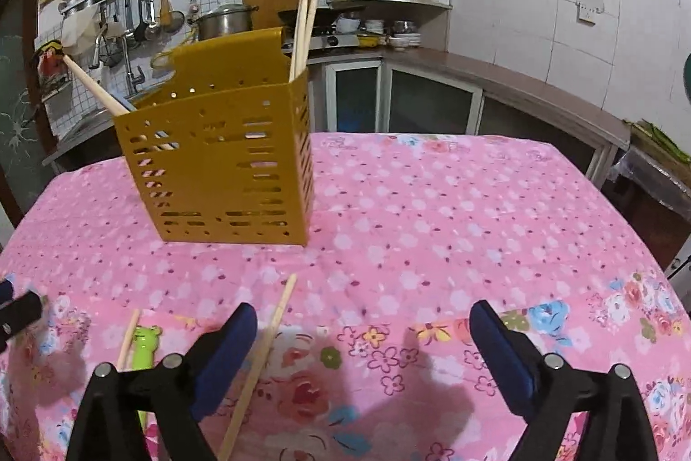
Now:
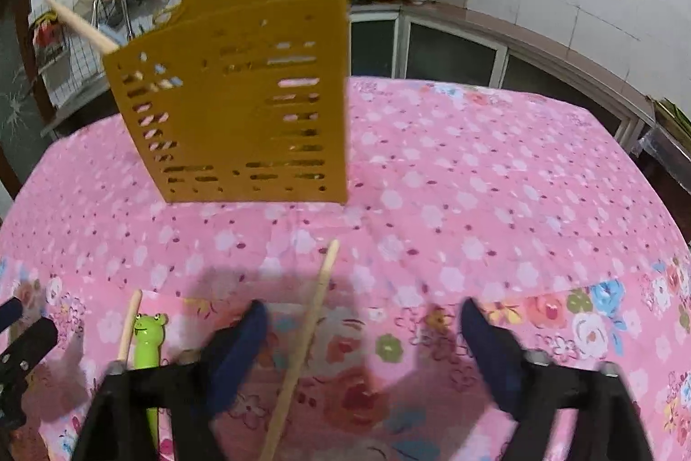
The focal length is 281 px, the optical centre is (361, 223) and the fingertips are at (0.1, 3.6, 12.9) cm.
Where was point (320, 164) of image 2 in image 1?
[283, 214]
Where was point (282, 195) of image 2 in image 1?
[255, 238]
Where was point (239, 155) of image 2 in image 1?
[220, 205]
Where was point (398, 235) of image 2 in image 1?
[344, 270]
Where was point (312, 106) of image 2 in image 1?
[275, 169]
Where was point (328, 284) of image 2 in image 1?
[286, 308]
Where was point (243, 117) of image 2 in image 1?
[223, 177]
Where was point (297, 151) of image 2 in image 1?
[265, 204]
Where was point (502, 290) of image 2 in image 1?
[434, 313]
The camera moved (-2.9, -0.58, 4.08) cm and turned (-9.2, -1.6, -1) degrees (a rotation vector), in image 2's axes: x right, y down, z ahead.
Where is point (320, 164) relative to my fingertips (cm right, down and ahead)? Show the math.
Same point in image 1: (283, 214)
Lens distortion: too large to triangulate
Depth ≈ 16.6 cm
Right of the camera = (x - centre x) × depth / focal length = (320 - 361) × 16.6 / 281 = -2.4 cm
Down from the camera = (y - centre y) × depth / focal length = (164 - 223) × 16.6 / 281 = -3.5 cm
From the fingertips = (right, down, depth) - fingertips = (-2.4, -3.5, 16.6) - (0.1, 3.6, 12.9) = (-2.5, -7.1, 3.7) cm
Between the fingers? no
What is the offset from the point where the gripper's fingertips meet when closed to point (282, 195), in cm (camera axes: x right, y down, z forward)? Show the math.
Same point in image 1: (255, 238)
Lens distortion: too large to triangulate
Depth ≈ 18.4 cm
Right of the camera = (x - centre x) × depth / focal length = (282 - 361) × 18.4 / 281 = -5.2 cm
Down from the camera = (y - centre y) × depth / focal length = (195 - 223) × 18.4 / 281 = -1.8 cm
From the fingertips = (right, down, depth) - fingertips = (-5.2, -1.8, 18.4) - (0.1, 3.6, 12.9) = (-5.3, -5.4, 5.5) cm
Between the fingers? no
